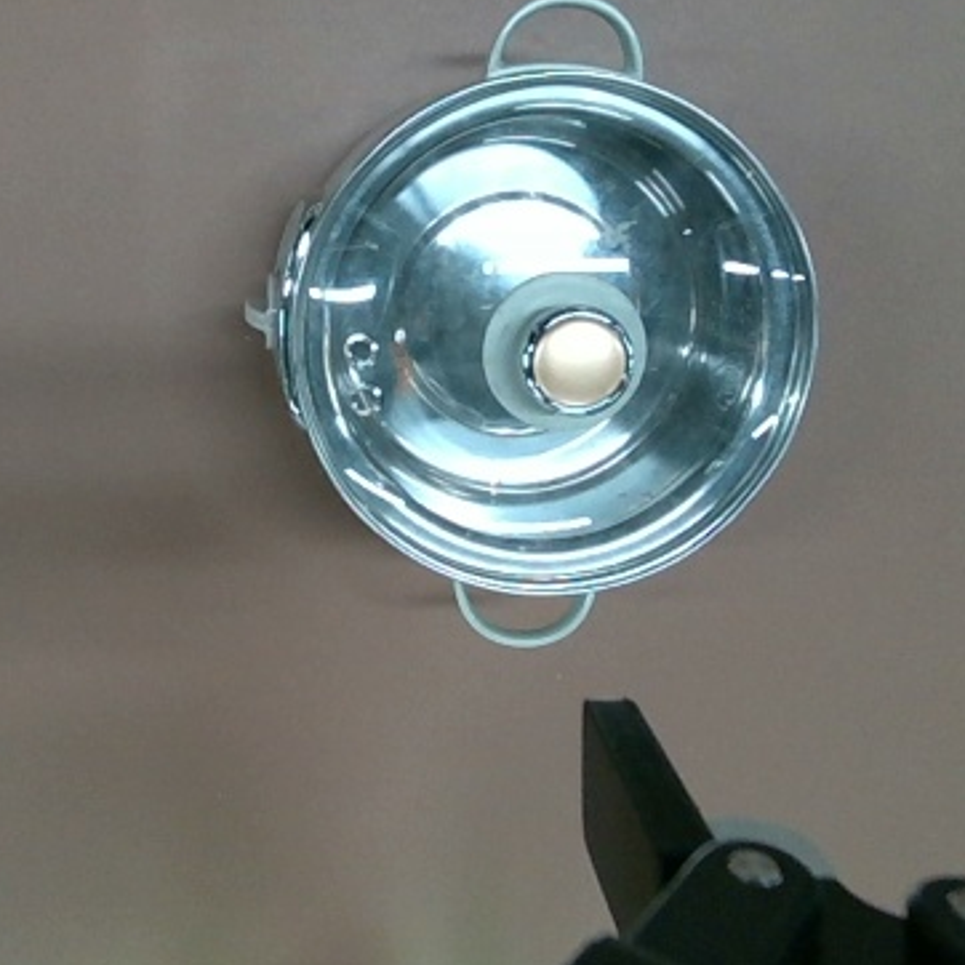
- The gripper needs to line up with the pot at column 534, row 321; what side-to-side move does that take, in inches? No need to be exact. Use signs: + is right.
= 4
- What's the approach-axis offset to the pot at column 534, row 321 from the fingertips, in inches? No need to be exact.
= 10
